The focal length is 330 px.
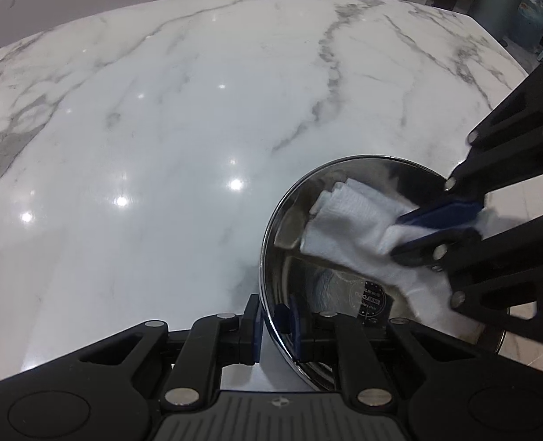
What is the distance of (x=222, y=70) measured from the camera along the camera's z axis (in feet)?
0.951

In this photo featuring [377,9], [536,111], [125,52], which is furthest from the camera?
[377,9]

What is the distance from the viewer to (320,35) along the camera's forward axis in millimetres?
339

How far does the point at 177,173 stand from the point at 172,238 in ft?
0.169

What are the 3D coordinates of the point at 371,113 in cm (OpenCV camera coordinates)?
(8.9, -9.6, 27.4)

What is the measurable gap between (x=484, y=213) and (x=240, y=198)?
151 millimetres

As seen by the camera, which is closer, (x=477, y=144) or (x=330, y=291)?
(x=477, y=144)

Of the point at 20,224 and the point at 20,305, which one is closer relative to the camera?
the point at 20,305

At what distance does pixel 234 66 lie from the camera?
29.4 centimetres

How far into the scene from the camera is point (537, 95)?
9.6 centimetres

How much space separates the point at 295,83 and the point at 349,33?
0.142 meters

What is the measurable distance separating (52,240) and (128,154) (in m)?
0.087

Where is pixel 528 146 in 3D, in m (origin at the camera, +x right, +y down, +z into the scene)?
(0.099, -0.029, 0.096)

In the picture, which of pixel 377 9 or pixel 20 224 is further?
pixel 377 9

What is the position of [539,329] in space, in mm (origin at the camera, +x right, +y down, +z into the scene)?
(77, 31, 67)

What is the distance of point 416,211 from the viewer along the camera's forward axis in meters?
0.162

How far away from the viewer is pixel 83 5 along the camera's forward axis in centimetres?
93.8

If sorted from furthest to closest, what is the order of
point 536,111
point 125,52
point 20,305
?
point 125,52 > point 20,305 > point 536,111

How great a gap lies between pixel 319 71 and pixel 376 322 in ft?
0.790

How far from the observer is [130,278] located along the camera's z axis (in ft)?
0.614

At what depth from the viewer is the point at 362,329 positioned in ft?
0.308

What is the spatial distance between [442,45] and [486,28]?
4.475 feet

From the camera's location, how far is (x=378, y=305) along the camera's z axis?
0.583 feet
